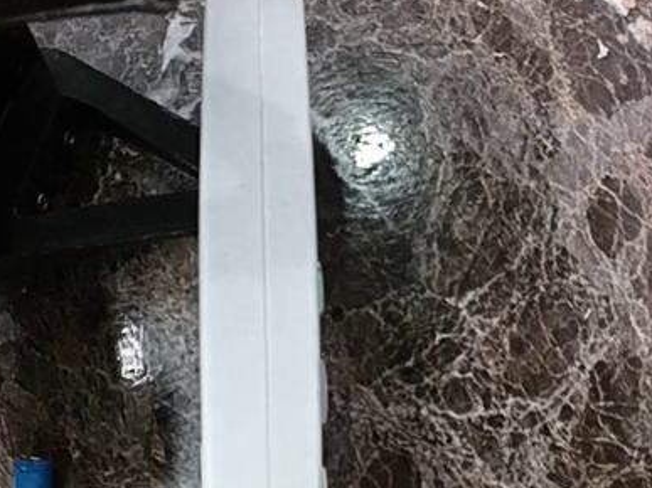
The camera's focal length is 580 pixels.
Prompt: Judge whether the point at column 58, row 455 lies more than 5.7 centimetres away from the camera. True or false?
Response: True

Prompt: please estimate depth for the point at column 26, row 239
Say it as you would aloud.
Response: Twelve centimetres

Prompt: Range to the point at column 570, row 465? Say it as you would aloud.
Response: Eleven centimetres

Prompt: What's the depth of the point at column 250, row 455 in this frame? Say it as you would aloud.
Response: Eight centimetres

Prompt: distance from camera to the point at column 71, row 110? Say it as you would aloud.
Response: Fourteen centimetres

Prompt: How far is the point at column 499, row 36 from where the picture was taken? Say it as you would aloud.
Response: Fifteen centimetres

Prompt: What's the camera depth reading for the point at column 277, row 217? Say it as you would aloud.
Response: Nine centimetres

